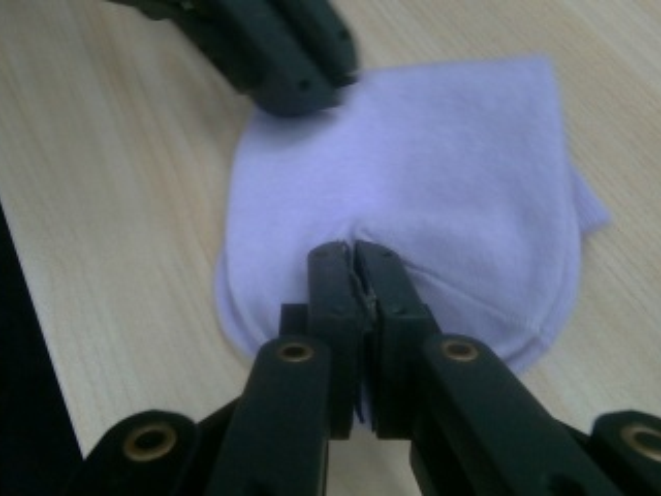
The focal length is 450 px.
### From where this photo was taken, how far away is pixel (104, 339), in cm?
11.9 cm.

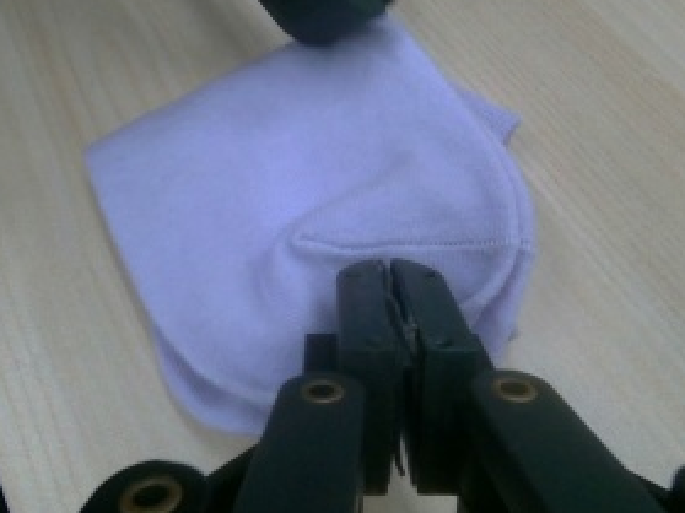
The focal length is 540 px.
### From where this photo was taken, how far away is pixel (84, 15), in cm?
16.4 cm.

